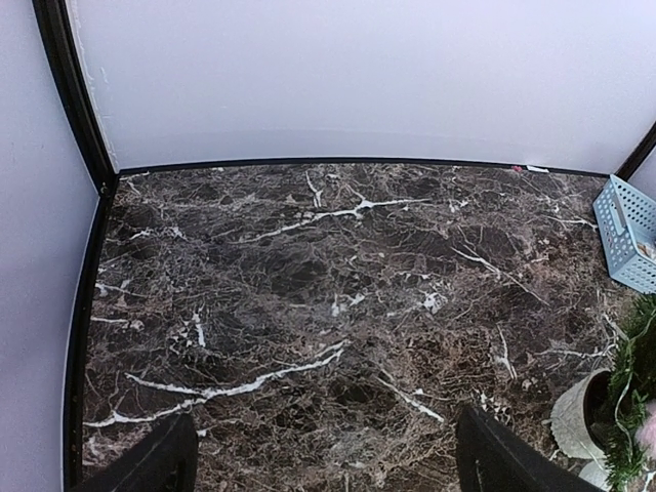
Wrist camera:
Checking: how far is the spot at (134, 154) from my camera right now?
(A) 18.8 inches (B) 38.1 inches
-> A
From the camera's point of view, is the spot at (350, 297) more than 8 inches away?
(A) Yes (B) No
-> A
Going by depth from the camera, is the spot at (159, 313) the nearer one relative to the spot at (606, 135)?
(A) No (B) Yes
-> B
From the viewpoint of this shot, is the spot at (275, 455) under 6 inches away?
(A) No (B) Yes
-> A
Which one is closer to the lens, the spot at (269, 16) or the spot at (452, 155), in this image?
(A) the spot at (452, 155) (B) the spot at (269, 16)
-> B
